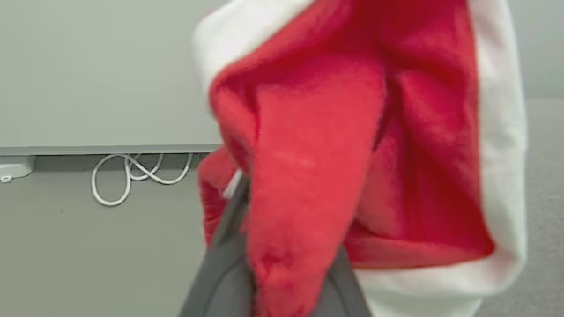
I'm trying to figure out if pixel (411, 25) or pixel (137, 209) is closer to the camera. Which? Reply in plain English.
When pixel (411, 25) and pixel (137, 209) are compared by distance to the camera, the closer is pixel (411, 25).
is pixel (454, 11) nearer to camera compared to pixel (65, 212)
True or false?
True.
i need the depth for pixel (111, 65)
(in centimeters) Reply in plain English.
The range from the camera to pixel (111, 65) is 73.8 centimeters.
